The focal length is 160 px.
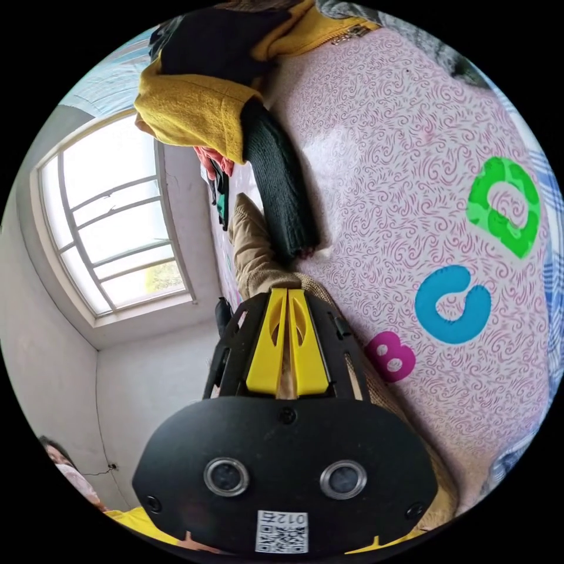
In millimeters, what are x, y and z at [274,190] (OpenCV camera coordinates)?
(-12, -140, 212)

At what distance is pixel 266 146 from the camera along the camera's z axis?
196mm

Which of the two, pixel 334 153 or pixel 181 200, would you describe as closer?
pixel 334 153

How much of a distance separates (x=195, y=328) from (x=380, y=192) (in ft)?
11.23

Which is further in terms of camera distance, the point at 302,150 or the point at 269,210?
the point at 269,210

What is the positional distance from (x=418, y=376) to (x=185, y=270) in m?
2.69

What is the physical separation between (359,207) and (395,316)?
0.10 metres

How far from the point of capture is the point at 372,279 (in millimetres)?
131

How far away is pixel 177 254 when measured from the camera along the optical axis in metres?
2.02

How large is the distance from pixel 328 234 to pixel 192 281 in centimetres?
269.3

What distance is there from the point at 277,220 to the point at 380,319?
184 millimetres

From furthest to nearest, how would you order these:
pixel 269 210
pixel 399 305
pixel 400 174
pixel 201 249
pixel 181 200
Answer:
pixel 201 249 > pixel 181 200 > pixel 269 210 > pixel 399 305 > pixel 400 174

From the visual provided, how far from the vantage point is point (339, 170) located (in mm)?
127

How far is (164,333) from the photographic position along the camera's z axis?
2668 millimetres

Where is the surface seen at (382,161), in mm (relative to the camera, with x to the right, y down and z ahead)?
(75, -95, 88)

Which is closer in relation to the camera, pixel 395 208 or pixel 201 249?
pixel 395 208

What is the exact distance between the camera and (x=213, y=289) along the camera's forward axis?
271.1 centimetres

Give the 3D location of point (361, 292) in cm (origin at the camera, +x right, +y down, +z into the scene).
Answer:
(7.5, 0.4, 14.6)

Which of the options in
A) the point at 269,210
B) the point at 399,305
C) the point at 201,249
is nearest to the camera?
the point at 399,305

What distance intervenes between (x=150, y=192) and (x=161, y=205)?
0.867 feet

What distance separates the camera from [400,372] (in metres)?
0.12

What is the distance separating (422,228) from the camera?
0.267 ft

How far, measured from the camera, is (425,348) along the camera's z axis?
92 mm
